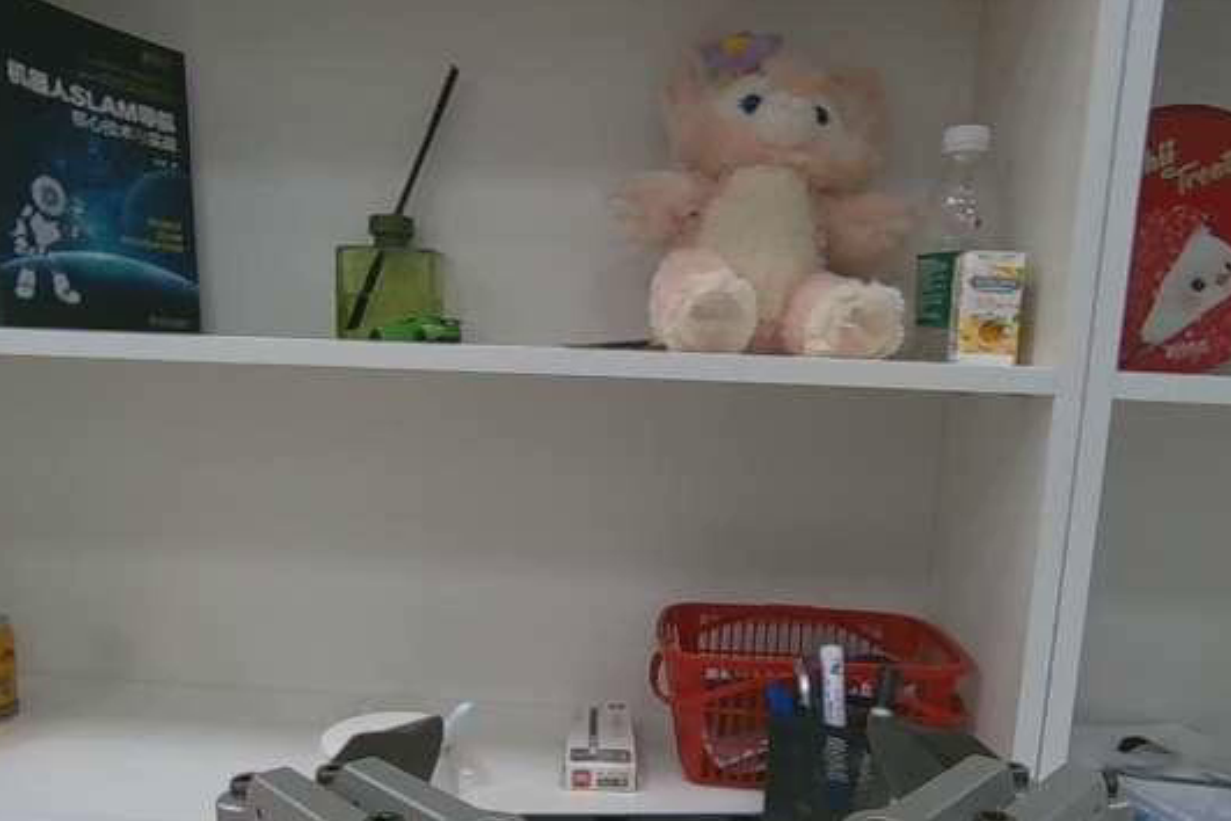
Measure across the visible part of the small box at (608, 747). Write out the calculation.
True span ≈ 5.6 cm
Endpoints: (566, 747), (634, 747)
Span in pixels = 634 - 566 = 68 px
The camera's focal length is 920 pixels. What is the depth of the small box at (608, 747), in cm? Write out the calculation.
Depth = focal length * true span / span in pixels = 920 * 5.6 / 68 = 75.8 cm
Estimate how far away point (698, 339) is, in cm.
64.4
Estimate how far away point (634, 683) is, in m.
0.898
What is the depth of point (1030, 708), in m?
0.641
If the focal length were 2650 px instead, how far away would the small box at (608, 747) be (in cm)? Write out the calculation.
Depth = focal length * true span / span in pixels = 2650 * 5.6 / 68 = 218.2 cm
